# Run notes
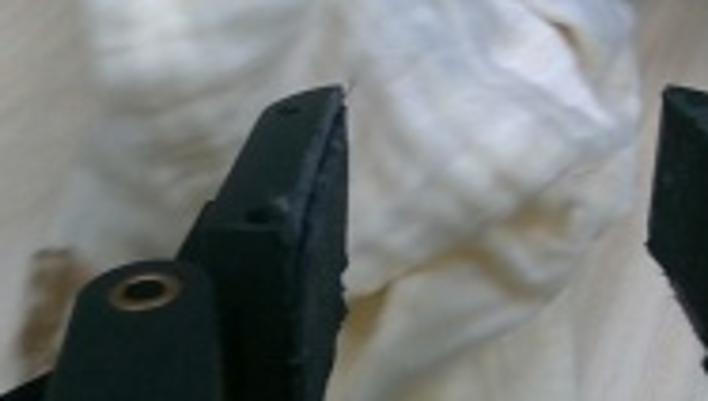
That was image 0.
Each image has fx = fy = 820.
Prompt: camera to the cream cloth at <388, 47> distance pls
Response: About 0.139 metres

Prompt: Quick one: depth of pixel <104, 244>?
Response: About 0.175 metres

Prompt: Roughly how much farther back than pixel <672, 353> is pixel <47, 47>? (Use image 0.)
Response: About 0.027 metres

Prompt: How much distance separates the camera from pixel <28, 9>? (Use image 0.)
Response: About 0.208 metres

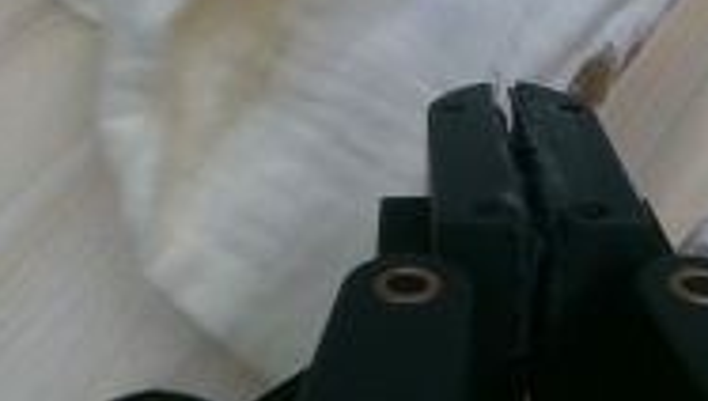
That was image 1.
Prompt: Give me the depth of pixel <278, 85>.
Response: About 0.162 metres

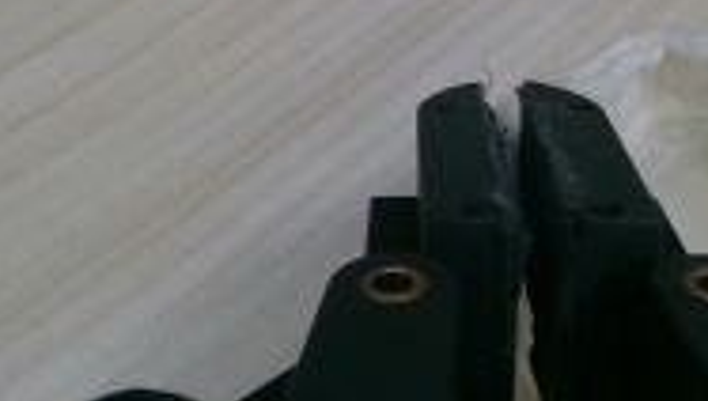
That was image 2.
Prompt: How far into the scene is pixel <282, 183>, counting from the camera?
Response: About 0.165 metres

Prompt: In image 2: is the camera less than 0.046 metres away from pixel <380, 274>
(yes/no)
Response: No

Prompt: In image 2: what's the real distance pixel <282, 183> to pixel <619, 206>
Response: About 0.095 metres

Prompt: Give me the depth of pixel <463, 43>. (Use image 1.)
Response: About 0.166 metres

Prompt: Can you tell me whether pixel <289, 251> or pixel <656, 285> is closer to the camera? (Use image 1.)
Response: Pixel <656, 285>

